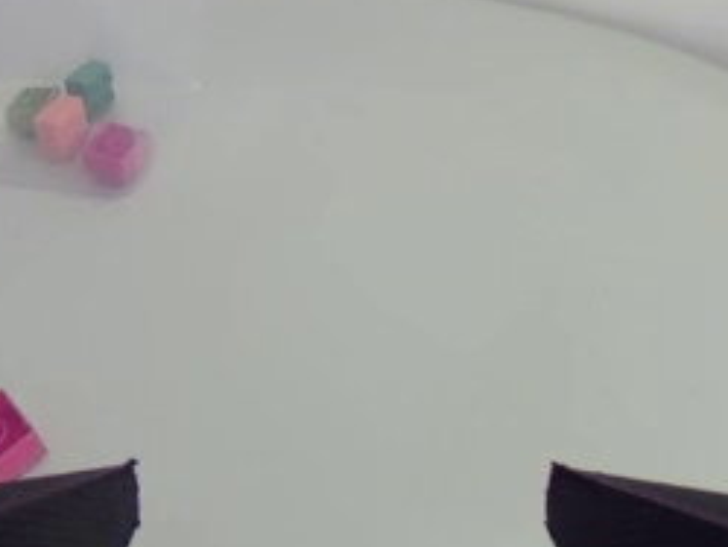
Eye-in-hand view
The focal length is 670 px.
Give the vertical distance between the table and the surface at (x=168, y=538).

0.0 centimetres

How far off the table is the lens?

26.2 centimetres

